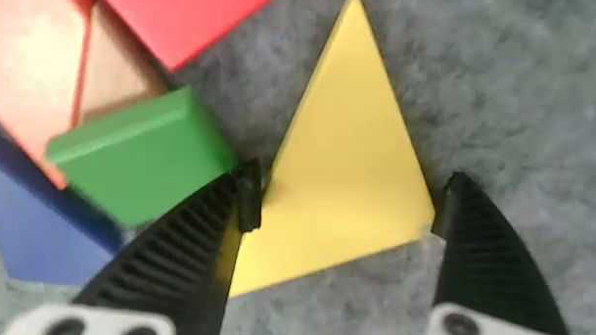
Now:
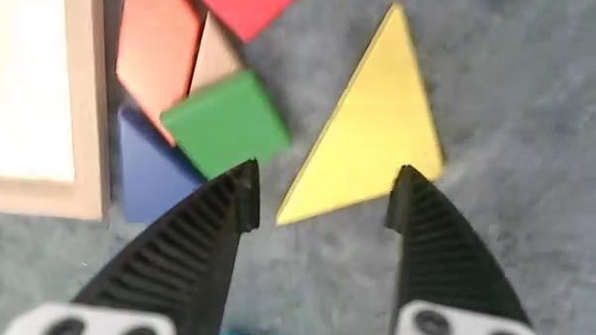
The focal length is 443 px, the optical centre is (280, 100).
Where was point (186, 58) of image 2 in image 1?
[69, 69]
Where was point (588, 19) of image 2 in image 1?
out of view
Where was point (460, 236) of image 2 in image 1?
on the gripper
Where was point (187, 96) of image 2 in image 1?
[76, 125]
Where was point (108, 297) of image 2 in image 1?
on the gripper
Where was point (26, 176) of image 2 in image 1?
out of view
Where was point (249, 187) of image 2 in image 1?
on the gripper
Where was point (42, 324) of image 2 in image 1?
on the gripper
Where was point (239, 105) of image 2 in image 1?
[145, 143]
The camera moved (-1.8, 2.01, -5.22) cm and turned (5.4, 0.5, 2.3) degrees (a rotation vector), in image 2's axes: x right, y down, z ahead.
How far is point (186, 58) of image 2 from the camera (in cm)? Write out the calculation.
Same point in image 1: (69, 69)
Lens distortion: small
With the camera's turn undone = (69, 69) rotated by (-5.4, -0.5, -2.3) degrees = (64, 119)
Disparity in x = 64 - 186 = -122 px
Pixels from centre = 64 - 280 = -216 px
Depth = (focal length × move right - pixels from centre × move ahead) / disparity = (443 × (-1.8) - (-216) × (-5.22)) / (-122) = (-797.4 - 1127.52) / (-122) = -1924.92 / (-122) = 15.8 cm
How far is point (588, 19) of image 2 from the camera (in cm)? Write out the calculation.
Same point in image 1: out of view, so can't triangulate
Estimated depth ≈ 15.6 cm
